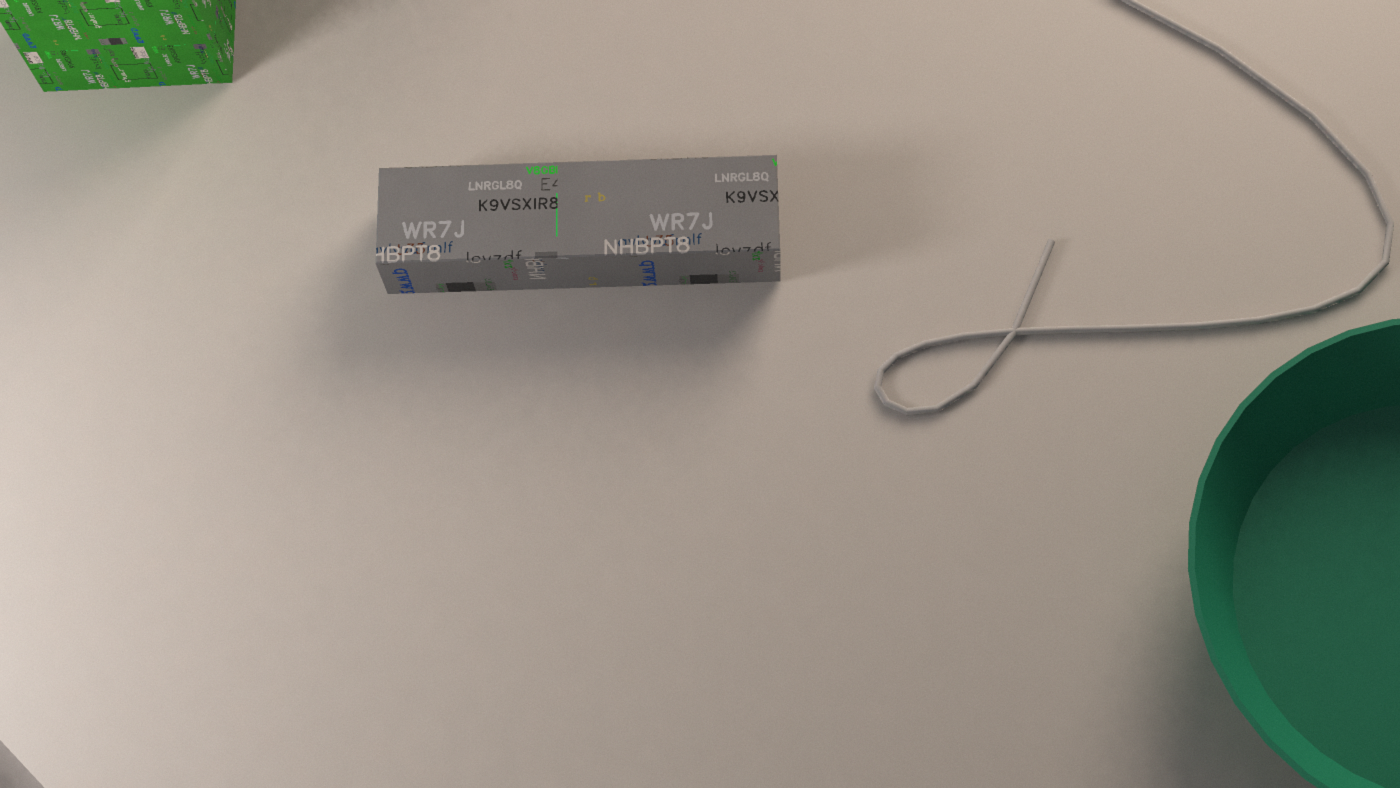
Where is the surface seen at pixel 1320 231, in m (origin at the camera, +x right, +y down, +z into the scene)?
(0.299, -0.078, 1.091)

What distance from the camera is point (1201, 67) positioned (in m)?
1.12

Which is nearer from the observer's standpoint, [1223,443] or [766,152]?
[1223,443]

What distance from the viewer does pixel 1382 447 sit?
3.430 feet

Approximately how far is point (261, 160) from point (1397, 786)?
0.61 metres

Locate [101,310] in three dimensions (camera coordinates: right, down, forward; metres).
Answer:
(-0.290, -0.041, 1.098)

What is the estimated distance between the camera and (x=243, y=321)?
3.586 ft

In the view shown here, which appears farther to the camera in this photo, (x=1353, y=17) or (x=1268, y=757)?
(x=1353, y=17)

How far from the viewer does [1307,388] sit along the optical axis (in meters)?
1.03

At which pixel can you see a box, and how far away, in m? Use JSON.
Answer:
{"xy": [578, 224], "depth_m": 1.065}

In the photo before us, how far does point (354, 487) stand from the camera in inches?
41.73

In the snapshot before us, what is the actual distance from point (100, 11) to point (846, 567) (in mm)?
439

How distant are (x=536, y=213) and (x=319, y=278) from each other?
11.6 centimetres

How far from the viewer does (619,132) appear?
112.3 cm

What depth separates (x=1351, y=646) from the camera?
3.320 feet

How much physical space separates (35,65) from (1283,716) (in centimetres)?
67.1

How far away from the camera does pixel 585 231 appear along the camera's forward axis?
106.3 cm
